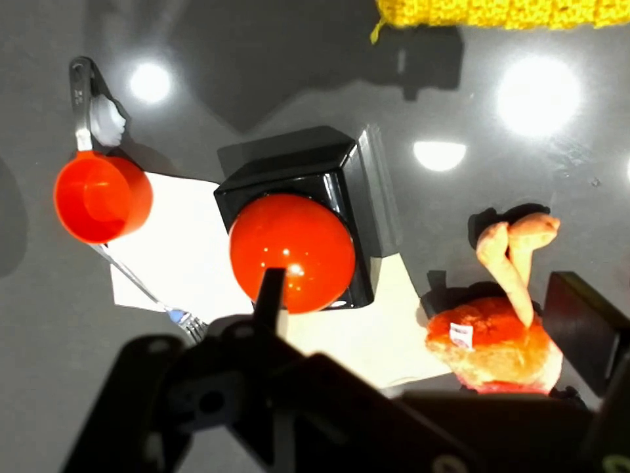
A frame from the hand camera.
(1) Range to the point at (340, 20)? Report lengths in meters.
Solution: 0.340 meters or so.
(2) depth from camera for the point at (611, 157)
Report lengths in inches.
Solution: Roughly 13.2 inches from the viewpoint.
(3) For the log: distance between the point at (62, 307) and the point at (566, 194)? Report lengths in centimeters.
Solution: They're about 50.5 centimeters apart.
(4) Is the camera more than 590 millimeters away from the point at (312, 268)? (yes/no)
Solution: no
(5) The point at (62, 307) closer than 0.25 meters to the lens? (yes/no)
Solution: no
